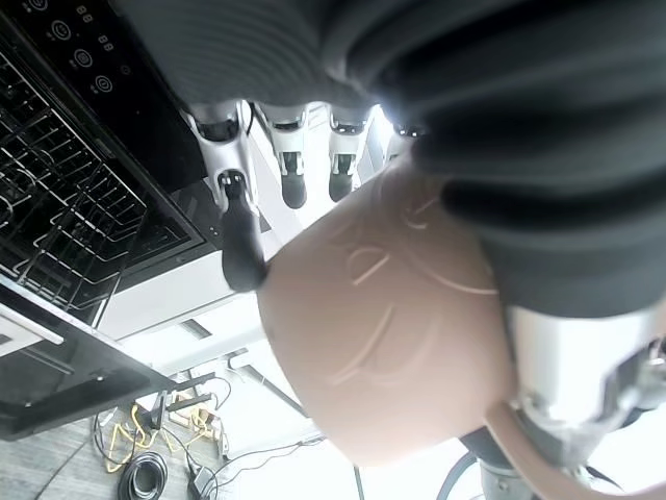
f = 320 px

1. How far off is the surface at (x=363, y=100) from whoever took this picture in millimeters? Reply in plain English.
Roughly 71 mm.
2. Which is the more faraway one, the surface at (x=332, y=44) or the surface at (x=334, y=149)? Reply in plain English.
Farther: the surface at (x=334, y=149)
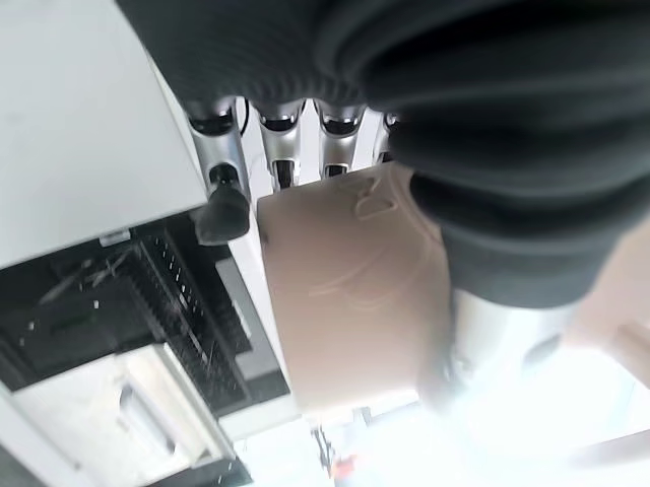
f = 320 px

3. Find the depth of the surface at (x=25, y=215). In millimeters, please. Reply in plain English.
550 mm or so.
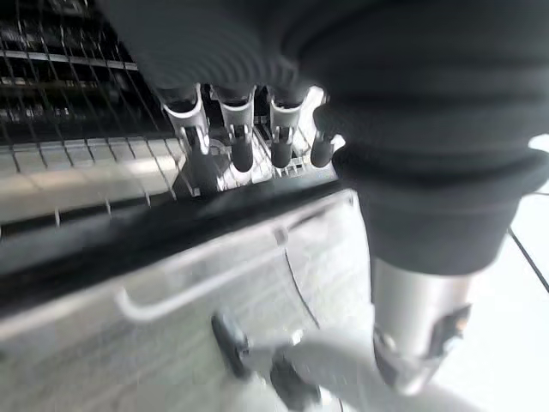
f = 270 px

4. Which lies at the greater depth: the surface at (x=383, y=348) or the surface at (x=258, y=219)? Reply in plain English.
The surface at (x=258, y=219) lies farther out.
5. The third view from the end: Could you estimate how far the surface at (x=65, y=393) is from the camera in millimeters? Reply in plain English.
I'd estimate 314 mm.
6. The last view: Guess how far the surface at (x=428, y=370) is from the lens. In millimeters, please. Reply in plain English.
It's about 87 mm away.
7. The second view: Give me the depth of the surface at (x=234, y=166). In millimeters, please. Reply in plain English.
About 123 mm.
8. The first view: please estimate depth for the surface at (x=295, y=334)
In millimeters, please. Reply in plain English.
97 mm from the camera.
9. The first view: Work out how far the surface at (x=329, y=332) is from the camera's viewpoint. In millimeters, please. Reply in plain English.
It's roughly 92 mm from the lens.
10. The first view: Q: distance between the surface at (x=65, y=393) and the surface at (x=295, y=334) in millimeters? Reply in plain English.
About 345 mm.
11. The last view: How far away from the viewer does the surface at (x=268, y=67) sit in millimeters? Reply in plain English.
Looks like 61 mm.
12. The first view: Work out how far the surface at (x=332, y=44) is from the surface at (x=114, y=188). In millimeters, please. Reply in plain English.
Close to 487 mm.
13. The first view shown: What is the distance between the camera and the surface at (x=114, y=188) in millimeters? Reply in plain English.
434 mm or so.
